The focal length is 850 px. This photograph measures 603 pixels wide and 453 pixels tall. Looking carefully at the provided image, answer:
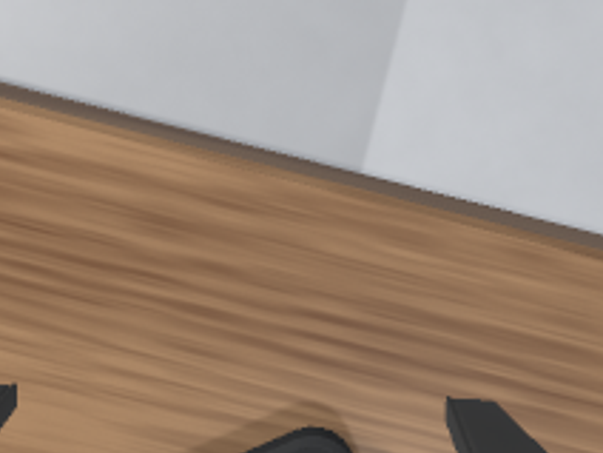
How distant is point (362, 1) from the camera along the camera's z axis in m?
0.787

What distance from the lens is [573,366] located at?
0.709ft

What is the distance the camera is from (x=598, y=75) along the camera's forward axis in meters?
0.803

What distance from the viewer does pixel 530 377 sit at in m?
0.217

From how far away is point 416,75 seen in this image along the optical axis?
80.3cm
